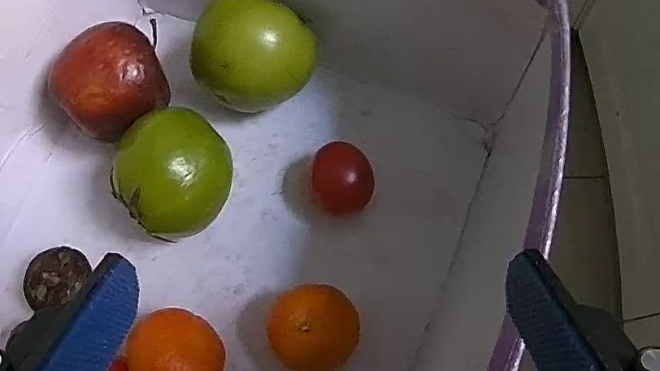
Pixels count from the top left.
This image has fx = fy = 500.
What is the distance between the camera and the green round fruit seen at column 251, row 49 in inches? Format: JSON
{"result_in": 9}

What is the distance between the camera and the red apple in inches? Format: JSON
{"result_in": 9}

